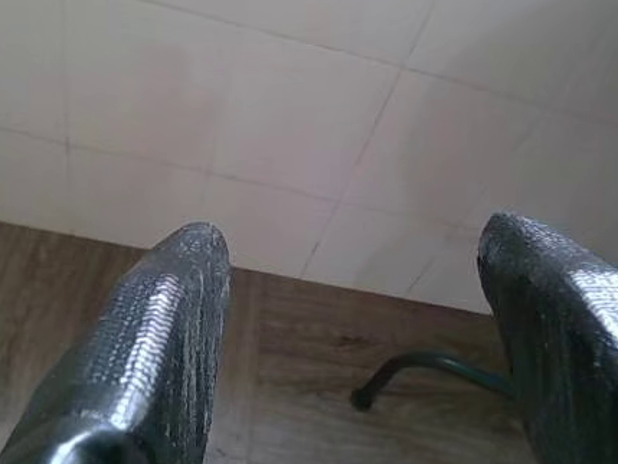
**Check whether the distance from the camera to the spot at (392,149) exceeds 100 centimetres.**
no

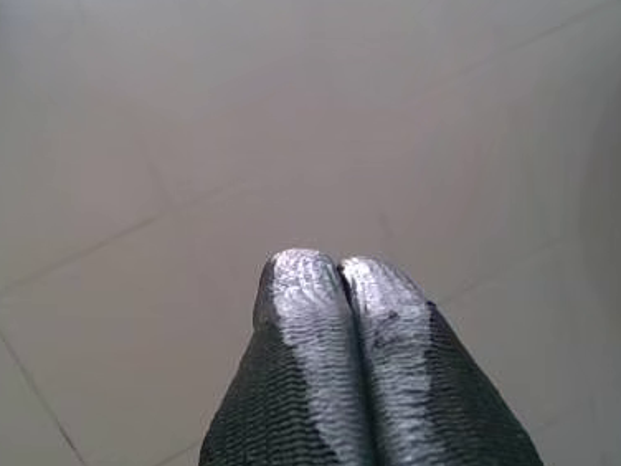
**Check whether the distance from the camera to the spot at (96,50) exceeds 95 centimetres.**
no

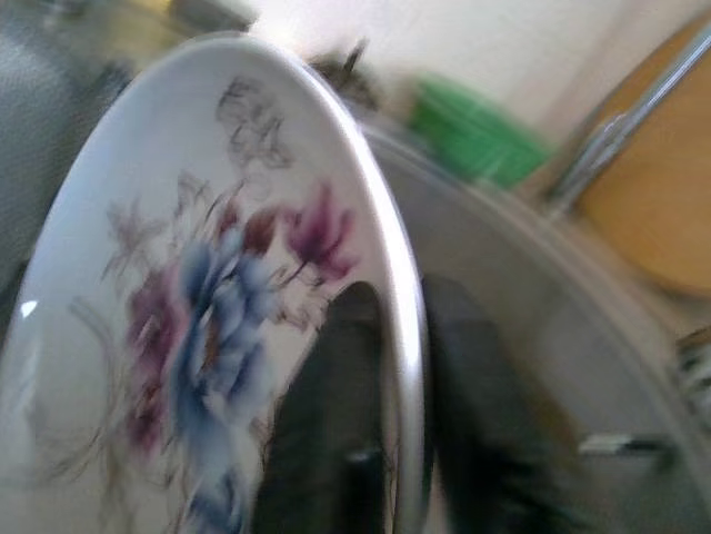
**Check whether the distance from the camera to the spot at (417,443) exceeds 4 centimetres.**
yes

